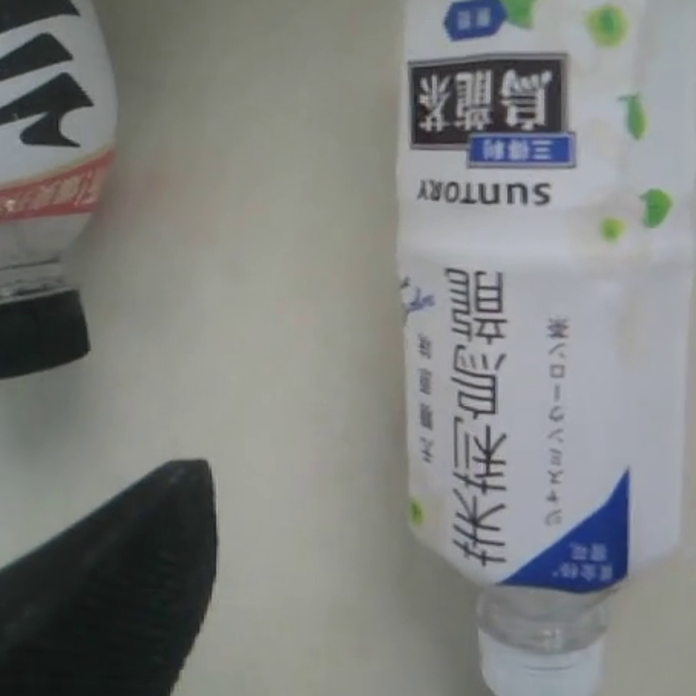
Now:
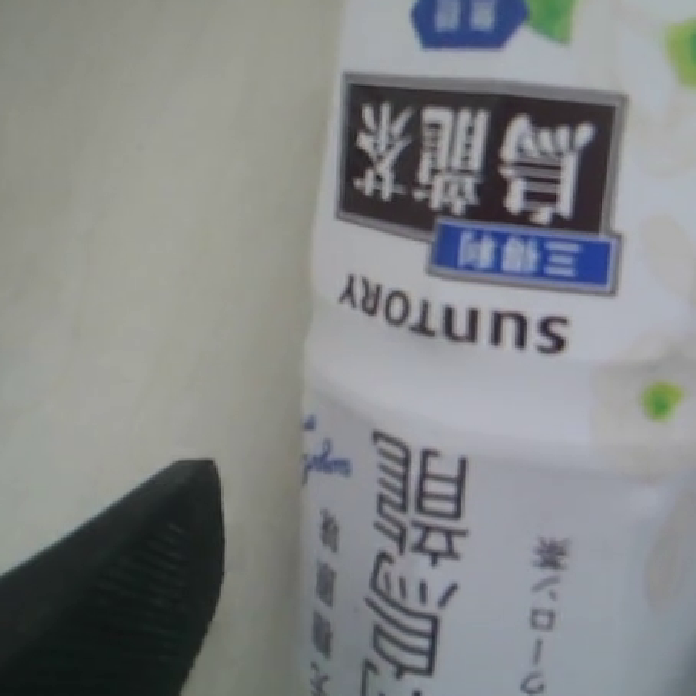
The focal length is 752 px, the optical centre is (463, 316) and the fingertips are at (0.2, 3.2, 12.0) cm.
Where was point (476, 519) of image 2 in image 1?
[511, 311]
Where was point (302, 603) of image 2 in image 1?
[411, 406]
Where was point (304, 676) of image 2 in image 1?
[417, 450]
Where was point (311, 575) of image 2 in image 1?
[415, 382]
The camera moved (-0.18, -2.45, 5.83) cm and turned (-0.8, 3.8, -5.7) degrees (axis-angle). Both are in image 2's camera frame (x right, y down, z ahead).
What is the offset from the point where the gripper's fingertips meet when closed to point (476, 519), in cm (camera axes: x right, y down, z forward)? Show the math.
In image 1: (511, 311)
Lens distortion: small
Corrected for the turn = (511, 311) rotated by (0.8, -3.8, 5.7) degrees = (462, 303)
Parallax in y = 303 - 519 = -216 px
Pixels from centre = 303 - 316 = -13 px
Depth = (focal length × move down - pixels from centre × move ahead) / parallax = (752 × (-2.45) - (-13) × 5.83) / (-216) = (-1842.4 - (-75.79)) / (-216) = -1766.61 / (-216) = 8.2 cm
Right of the camera = (x - centre x) × depth / focal length = (476 - 463) × 8.2 / 752 = 0.1 cm
Down from the camera = (y - centre y) × depth / focal length = (519 - 316) × 8.2 / 752 = 2.2 cm
From the fingertips = (right, down, depth) - fingertips = (0.1, 2.2, 8.2) - (0.2, 3.2, 12.0) = (-0.1, -1.0, -3.8) cm
Between the fingers? no
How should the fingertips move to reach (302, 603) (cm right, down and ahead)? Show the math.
In image 1: (411, 406)
Lens distortion: small
Corrected for the turn = (411, 406) rotated by (0.8, -3.8, 5.7) degrees = (353, 388)
Parallax in y = 388 - 603 = -215 px
Pixels from centre = 388 - 316 = 72 px
Depth = (focal length × move down - pixels from centre × move ahead) / parallax = (752 × (-2.45) - 72 × 5.83) / (-215) = (-1842.4 - 419.76) / (-215) = -2262.16 / (-215) = 10.5 cm
Right of the camera = (x - centre x) × depth / focal length = (302 - 463) × 10.5 / 752 = -2.2 cm
Down from the camera = (y - centre y) × depth / focal length = (603 - 316) × 10.5 / 752 = 4.0 cm
From the fingertips = (right, down, depth) - fingertips = (-2.2, 4.0, 10.5) - (0.2, 3.2, 12.0) = (-2.4, 0.8, -1.5) cm
Between the fingers? maybe
